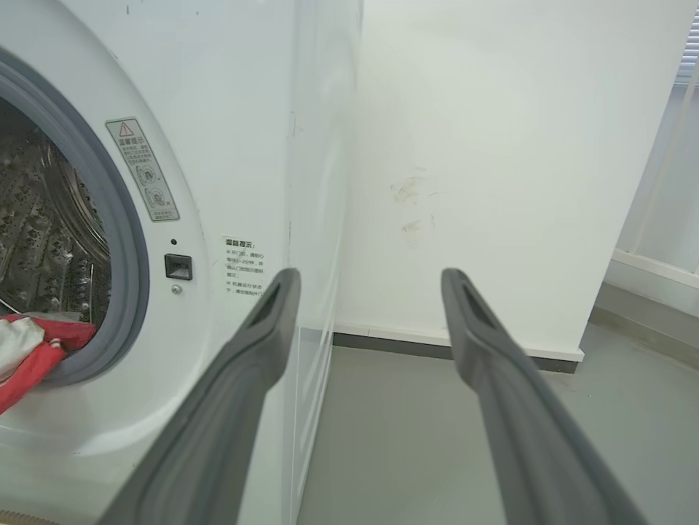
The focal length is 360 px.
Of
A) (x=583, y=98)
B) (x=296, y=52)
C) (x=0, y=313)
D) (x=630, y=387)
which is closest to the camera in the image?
(x=296, y=52)

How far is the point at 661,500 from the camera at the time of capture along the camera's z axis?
25.83 inches

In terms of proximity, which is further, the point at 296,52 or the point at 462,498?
the point at 462,498

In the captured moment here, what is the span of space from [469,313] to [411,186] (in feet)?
2.68

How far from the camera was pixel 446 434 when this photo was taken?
780 mm

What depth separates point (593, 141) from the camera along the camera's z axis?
2.614ft

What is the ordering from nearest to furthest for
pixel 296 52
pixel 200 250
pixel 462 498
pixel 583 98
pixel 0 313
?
1. pixel 296 52
2. pixel 200 250
3. pixel 0 313
4. pixel 462 498
5. pixel 583 98

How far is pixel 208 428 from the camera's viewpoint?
6.8cm

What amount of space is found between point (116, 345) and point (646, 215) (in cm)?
170.0

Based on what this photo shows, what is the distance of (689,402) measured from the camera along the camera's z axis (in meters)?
0.93

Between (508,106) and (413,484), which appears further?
(508,106)

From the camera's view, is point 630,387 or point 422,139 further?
point 630,387

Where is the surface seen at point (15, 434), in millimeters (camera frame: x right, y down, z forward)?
(-391, 202, 420)

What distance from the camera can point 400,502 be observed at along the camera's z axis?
0.63 meters

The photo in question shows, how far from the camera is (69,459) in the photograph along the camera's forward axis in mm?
407

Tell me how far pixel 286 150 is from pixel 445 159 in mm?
671

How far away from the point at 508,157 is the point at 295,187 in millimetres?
719

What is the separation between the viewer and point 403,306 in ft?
3.24

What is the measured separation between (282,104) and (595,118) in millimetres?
839

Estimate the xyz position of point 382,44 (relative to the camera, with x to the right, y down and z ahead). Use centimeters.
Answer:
(7.2, -47.8, 77.5)

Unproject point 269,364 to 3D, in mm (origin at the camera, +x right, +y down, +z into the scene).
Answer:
(-19, 24, 87)

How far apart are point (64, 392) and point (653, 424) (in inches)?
46.94

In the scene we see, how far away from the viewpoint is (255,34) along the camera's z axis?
0.748ft
